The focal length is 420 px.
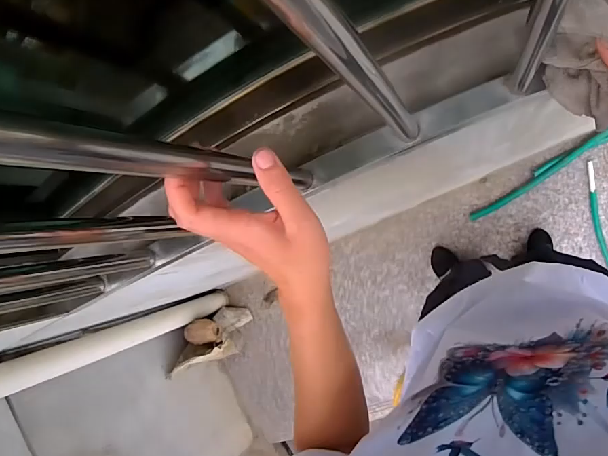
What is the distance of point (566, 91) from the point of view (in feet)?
0.969

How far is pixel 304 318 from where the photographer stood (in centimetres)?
33.3

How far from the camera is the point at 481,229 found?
134.5cm

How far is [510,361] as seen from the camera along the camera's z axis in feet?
0.957

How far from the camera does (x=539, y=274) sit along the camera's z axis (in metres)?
0.418

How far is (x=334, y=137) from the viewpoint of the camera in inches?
18.27

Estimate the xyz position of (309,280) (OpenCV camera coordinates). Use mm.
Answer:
(3, 39, 312)

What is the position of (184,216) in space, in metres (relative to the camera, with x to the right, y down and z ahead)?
(-0.081, -0.007, 0.273)

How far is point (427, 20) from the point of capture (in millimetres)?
395

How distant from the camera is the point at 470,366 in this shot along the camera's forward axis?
30.4cm

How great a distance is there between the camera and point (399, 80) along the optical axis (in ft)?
1.408
